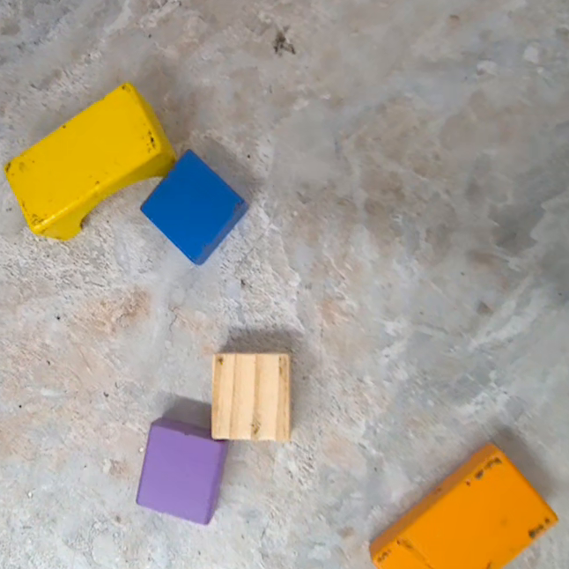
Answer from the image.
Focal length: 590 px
If someone pokes the left side of the purple wooden cube at (181, 470) from the camera's perspective, does it slide closer or farther with respect to the yellow arched wooden block at (84, 158)?

farther

Is it accurate to tell a viewer of this photo that the orange wooden bar sits on the left side of the yellow arched wooden block at (84, 158)?

no

Suppose the gripper picks items starting from the bottom of the frame and working up. Which of the dark-blue wooden cube at (195, 206) or the orange wooden bar does it pick second?

the dark-blue wooden cube

Which one, the orange wooden bar or the purple wooden cube at (181, 470), is not the rightmost of the two?

the purple wooden cube

